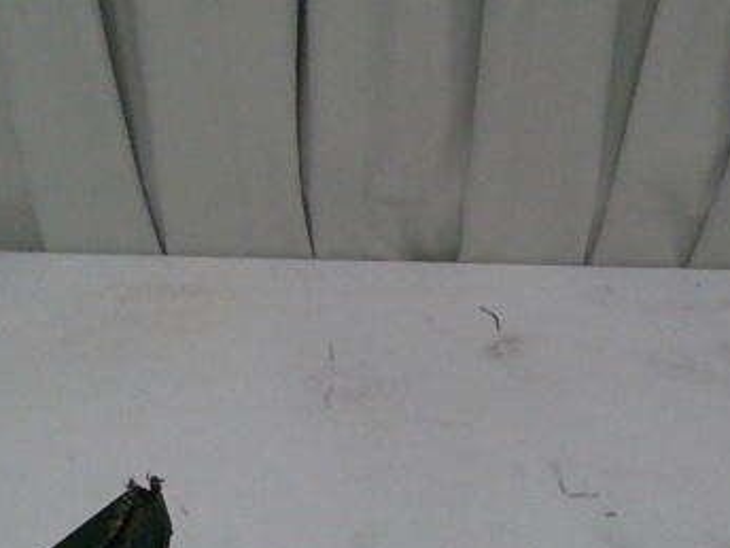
point column 37, row 117 depth (from camera) (millimetres):
633
Euclidean point column 595, row 45–point column 421, row 117 (millimetres):
134
spatial distance point column 37, row 117 to point column 293, row 103 (millimetres):
185
viewer distance to point column 155, row 117 (millimetres):
638
